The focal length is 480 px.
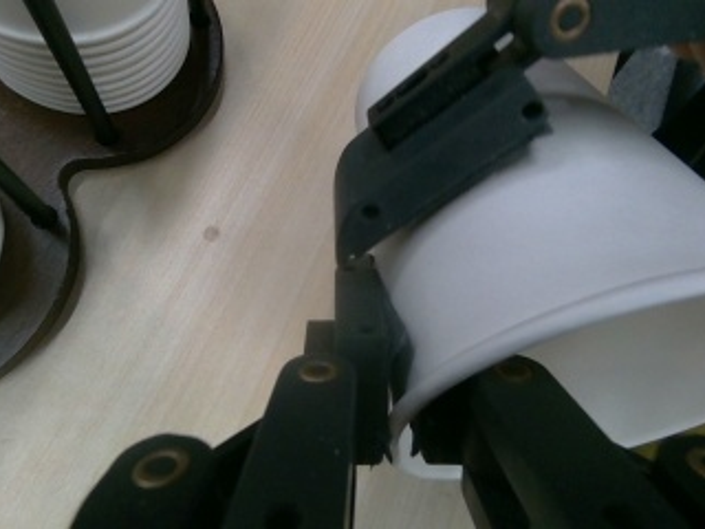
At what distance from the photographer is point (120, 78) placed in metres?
0.162

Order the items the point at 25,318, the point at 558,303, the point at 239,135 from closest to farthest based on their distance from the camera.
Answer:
the point at 558,303, the point at 25,318, the point at 239,135

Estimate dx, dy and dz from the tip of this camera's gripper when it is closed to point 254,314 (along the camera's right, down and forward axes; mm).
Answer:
(-46, 12, 76)

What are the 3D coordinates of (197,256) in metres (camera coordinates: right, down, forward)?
(-0.062, -0.003, 0.188)

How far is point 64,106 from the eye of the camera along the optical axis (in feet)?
0.558

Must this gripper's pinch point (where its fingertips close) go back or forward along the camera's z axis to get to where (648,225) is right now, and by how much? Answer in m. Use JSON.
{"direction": "back", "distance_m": 0.048}

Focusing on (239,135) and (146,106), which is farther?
(239,135)

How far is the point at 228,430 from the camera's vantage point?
0.586 feet

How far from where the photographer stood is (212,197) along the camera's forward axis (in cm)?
19.5

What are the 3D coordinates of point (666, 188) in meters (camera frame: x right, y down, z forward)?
(0.046, -0.011, 0.071)

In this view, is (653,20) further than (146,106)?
No

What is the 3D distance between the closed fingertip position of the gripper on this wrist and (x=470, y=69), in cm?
5.4

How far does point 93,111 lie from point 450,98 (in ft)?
0.426

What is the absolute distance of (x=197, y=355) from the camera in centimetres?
18.1

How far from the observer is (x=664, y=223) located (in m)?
0.066

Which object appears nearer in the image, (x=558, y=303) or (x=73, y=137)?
(x=558, y=303)

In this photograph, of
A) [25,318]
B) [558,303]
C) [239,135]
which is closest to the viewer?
[558,303]

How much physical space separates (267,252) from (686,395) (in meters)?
0.146

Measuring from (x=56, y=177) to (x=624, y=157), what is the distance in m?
0.178

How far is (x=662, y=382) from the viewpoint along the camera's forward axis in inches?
5.00

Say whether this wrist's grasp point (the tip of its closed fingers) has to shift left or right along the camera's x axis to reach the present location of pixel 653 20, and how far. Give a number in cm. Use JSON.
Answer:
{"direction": "right", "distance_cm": 4.1}

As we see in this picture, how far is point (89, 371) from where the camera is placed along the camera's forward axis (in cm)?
17.1

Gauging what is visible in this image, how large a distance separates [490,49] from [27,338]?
166 mm

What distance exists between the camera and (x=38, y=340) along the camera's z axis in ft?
0.536

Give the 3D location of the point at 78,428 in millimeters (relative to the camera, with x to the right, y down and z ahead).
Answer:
(-97, 58, 166)

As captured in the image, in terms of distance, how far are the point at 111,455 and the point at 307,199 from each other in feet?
0.402

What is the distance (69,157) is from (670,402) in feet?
0.681
